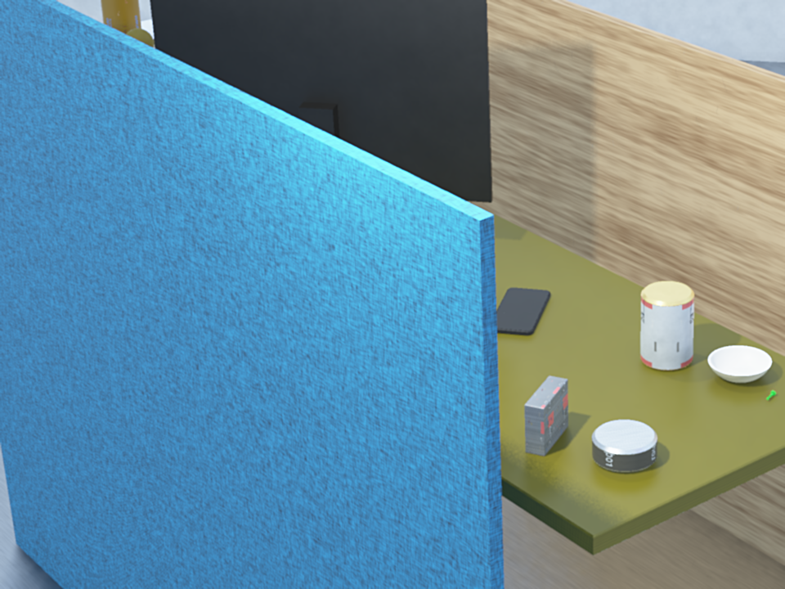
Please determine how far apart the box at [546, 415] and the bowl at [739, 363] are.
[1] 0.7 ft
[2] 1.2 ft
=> [2] 1.2 ft
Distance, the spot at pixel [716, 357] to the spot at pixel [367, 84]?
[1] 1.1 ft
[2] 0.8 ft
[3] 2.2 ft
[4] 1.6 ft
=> [3] 2.2 ft
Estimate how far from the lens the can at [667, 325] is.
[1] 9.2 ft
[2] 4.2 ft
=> [1] 9.2 ft
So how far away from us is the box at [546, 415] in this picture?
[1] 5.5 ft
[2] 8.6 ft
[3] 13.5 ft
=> [2] 8.6 ft
